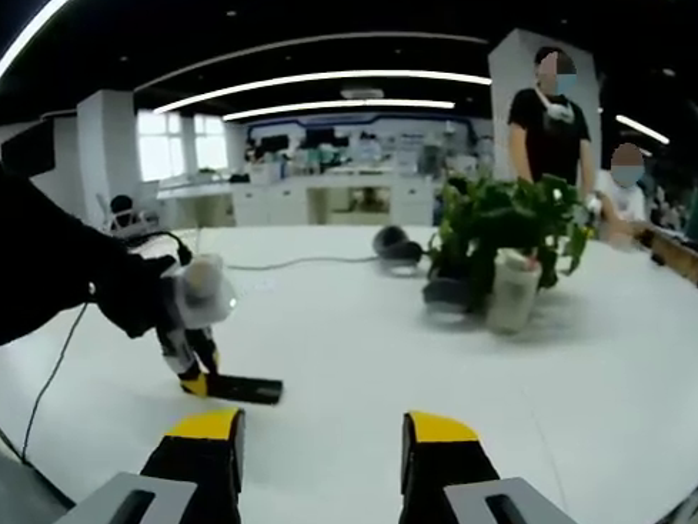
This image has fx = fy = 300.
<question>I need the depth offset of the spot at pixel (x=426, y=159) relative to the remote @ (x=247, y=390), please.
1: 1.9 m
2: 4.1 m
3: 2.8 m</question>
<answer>3: 2.8 m</answer>
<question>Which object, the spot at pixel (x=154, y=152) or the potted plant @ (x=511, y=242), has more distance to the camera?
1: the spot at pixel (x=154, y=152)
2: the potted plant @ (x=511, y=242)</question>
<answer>1: the spot at pixel (x=154, y=152)</answer>
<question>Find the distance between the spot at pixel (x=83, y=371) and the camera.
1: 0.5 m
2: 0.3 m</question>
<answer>2: 0.3 m</answer>
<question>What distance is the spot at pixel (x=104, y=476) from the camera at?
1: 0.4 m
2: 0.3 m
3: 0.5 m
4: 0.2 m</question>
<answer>4: 0.2 m</answer>
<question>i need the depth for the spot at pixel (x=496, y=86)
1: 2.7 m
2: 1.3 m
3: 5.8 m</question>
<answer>1: 2.7 m</answer>
